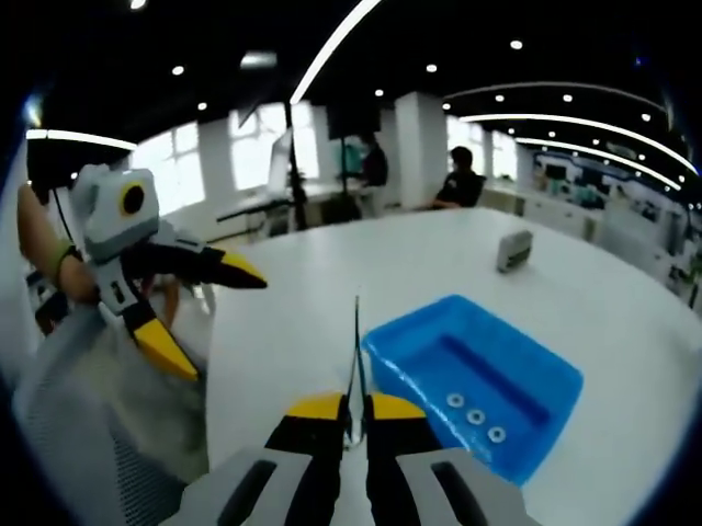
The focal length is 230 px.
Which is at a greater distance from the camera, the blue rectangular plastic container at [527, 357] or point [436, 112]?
point [436, 112]
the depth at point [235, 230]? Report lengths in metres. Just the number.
3.703
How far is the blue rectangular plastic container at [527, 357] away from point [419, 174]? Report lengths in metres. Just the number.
3.864
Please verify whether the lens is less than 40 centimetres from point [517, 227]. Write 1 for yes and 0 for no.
0
